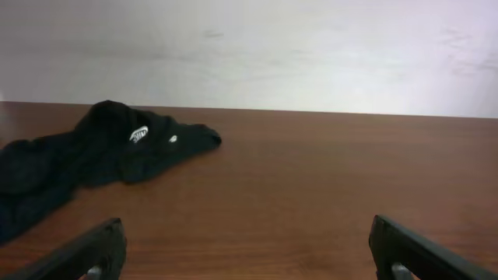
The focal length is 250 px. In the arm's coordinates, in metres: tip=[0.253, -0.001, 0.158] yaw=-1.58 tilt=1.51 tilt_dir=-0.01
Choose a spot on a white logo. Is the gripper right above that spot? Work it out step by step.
White logo: at (138, 133)
Where the gripper would land: below the picture
Error right in the picture ≈ -0.179 m
Error up in the picture ≈ 0.310 m
Picture right, in the arm's axes = (cos(yaw), sin(yaw)) = (cos(-1.58), sin(-1.58)) = (-0.009, -1.000)
Picture up, in the arm's axes = (-sin(yaw), cos(yaw)) = (1.000, -0.009)
Move = error right × picture right + error up × picture up = -0.179 × (-0.009, -1.000) + 0.310 × (1.000, -0.009) = (0.312, 0.176) m
Target = tip + move = (0.253, -0.001) + (0.312, 0.176) = (0.565, 0.175) m
Length of the move = √(0.312² + 0.176²) = 0.358 m
Lined up (within 0.02 m)? 0.358 ≥ 0.02, so no
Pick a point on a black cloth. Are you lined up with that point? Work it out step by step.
Black cloth: at (92, 155)
Where the gripper would land: below the picture
Error right in the picture ≈ -0.227 m
Error up in the picture ≈ 0.249 m
Picture right, in the arm's axes = (cos(yaw), sin(yaw)) = (cos(-1.58), sin(-1.58)) = (-0.009, -1.000)
Picture up, in the arm's axes = (-sin(yaw), cos(yaw)) = (1.000, -0.009)
Move = error right × picture right + error up × picture up = -0.227 × (-0.009, -1.000) + 0.249 × (1.000, -0.009) = (0.251, 0.225) m
Target = tip + move = (0.253, -0.001) + (0.251, 0.225) = (0.504, 0.224) m
Length of the move = √(0.251² + 0.225²) = 0.337 m
Lined up (within 0.02 m)? 0.337 ≥ 0.02, so no
